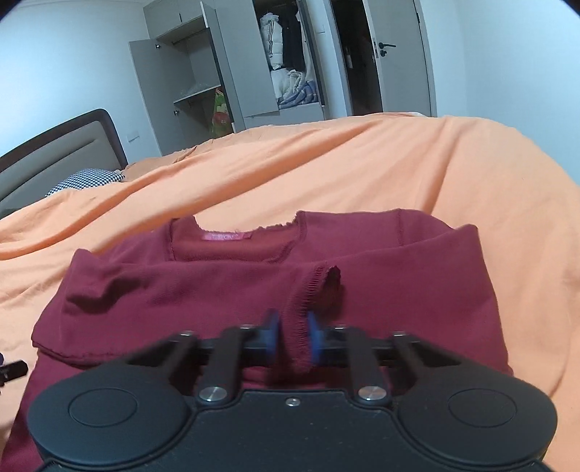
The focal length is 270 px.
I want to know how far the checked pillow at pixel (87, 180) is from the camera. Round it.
approx. 1.2 meters

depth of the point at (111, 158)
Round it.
approx. 1.6 meters

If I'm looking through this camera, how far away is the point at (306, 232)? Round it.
approx. 0.2 meters

